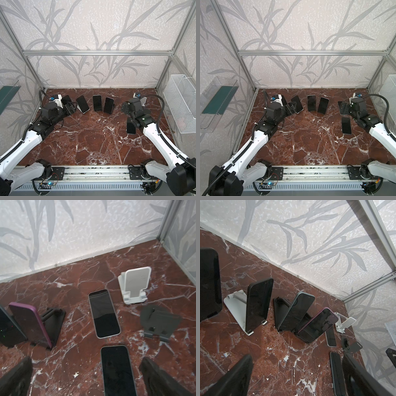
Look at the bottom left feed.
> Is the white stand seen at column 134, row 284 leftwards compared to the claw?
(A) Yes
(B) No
B
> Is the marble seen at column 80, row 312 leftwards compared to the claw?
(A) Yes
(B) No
A
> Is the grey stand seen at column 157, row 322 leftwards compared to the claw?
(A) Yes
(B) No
B
